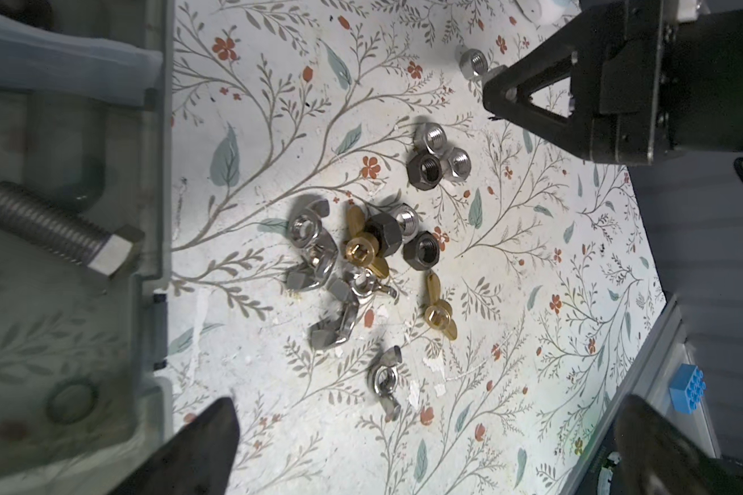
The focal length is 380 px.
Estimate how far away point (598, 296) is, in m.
0.441
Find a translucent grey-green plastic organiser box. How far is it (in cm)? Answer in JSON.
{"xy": [4, 323], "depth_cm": 14.6}
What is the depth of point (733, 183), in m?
0.494
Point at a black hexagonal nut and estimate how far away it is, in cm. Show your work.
Location: (383, 226)
Opposite edges: (373, 215), (398, 250)
Apparent span = sqrt((398 - 373)**2 + (250 - 215)**2) = 43 px
Physical span ~ 2.6 cm
Depth = focal length * physical span / apparent span = 380 * 2.6 / 43 = 23.0 cm
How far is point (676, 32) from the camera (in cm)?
16.4
